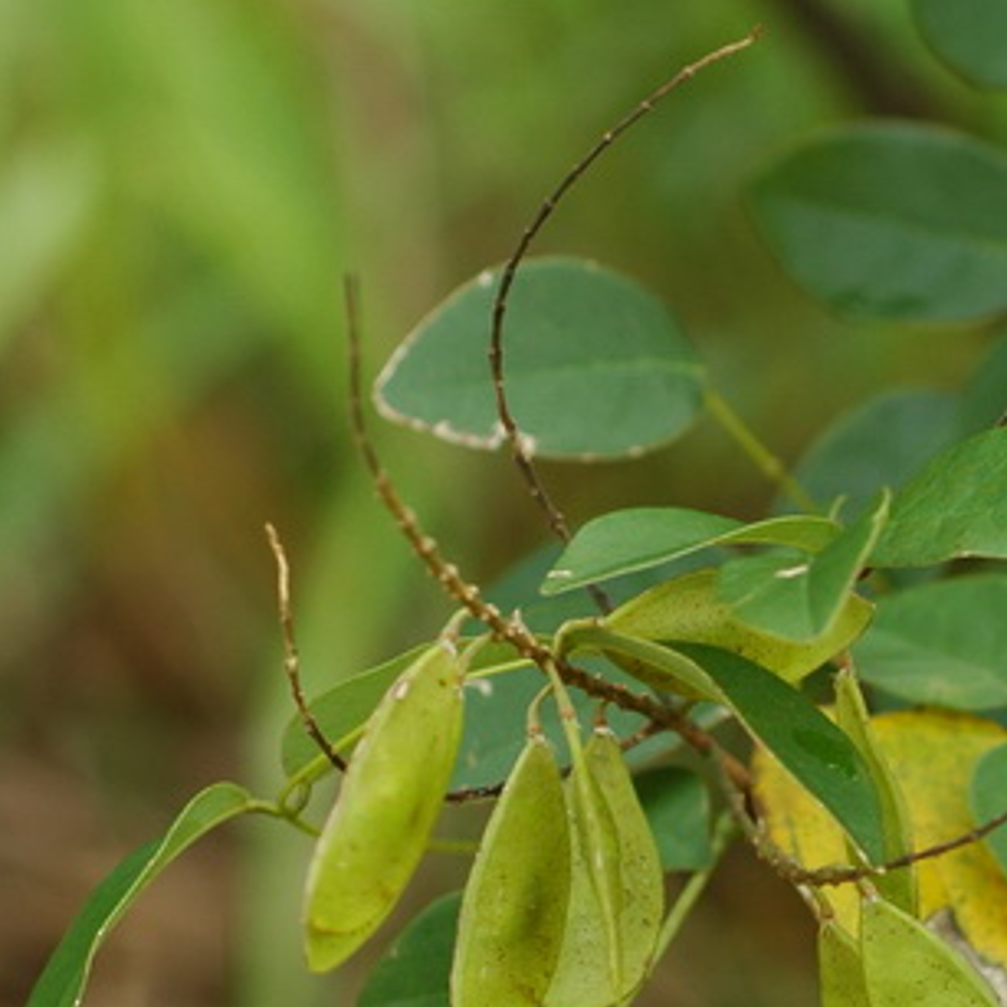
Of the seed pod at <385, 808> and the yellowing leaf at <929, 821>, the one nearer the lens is the seed pod.
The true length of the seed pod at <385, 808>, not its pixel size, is 3 centimetres.
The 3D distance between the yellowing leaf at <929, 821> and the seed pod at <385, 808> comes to 8 centimetres.
